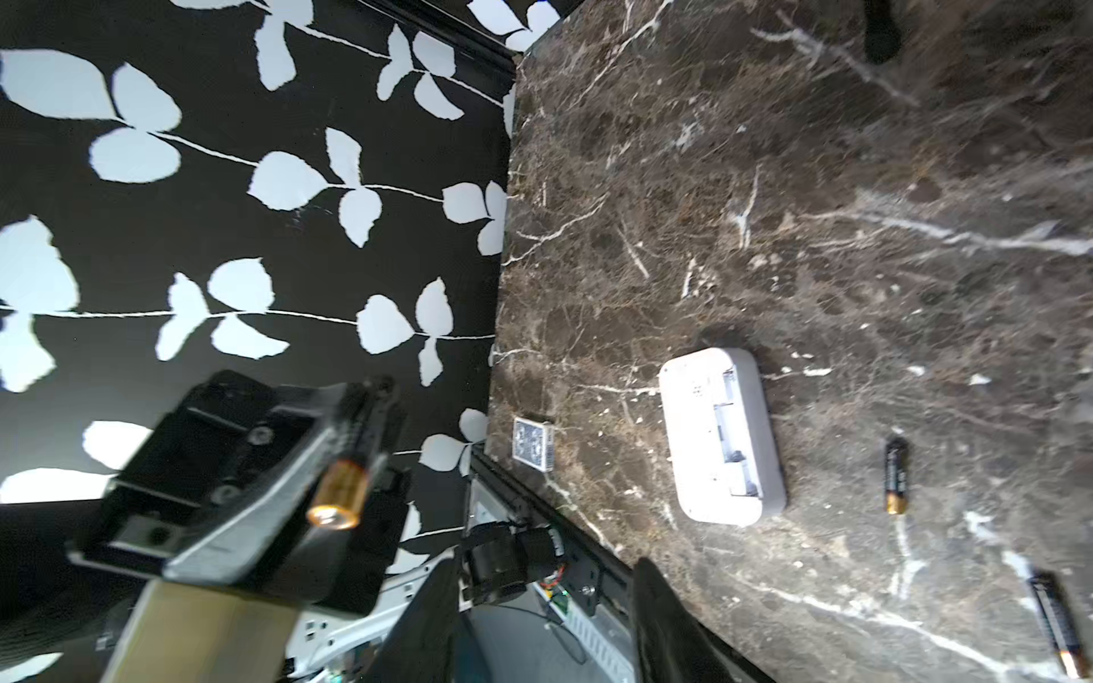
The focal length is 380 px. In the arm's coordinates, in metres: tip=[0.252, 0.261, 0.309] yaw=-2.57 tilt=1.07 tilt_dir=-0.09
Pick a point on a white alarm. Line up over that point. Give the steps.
White alarm: at (719, 437)
Spot straight below the gripper: (897, 463)
Error right in the image: about -0.104 m
Error up in the image: about 0.009 m
Image right, in the arm's axes = (cos(yaw), sin(yaw)) = (cos(-2.57), sin(-2.57)) = (-0.841, -0.541)
Image up, in the arm's axes = (-sin(yaw), cos(yaw)) = (0.541, -0.841)
Move = error right * image right + error up * image up = -0.104 * (-0.841, -0.541) + 0.009 * (0.541, -0.841) = (0.092, 0.049) m
Goal = tip + move = (0.252, 0.261) + (0.092, 0.049) = (0.344, 0.310) m
Distance to move = sqrt(0.092^2 + 0.049^2) = 0.104 m
Lined up to begin with (within 0.02 m)? 0.104 >= 0.02, so no
